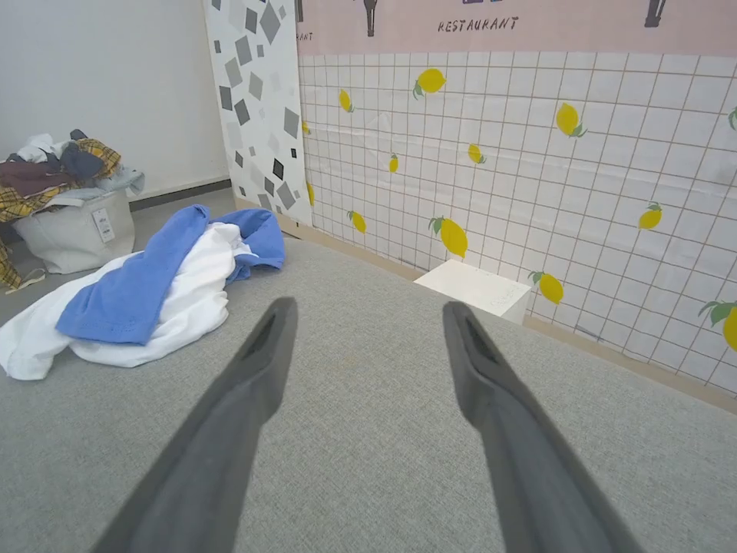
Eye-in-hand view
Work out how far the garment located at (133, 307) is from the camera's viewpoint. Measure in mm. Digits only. 344
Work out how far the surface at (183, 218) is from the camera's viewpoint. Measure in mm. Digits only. 442
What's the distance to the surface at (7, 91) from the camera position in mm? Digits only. 1342
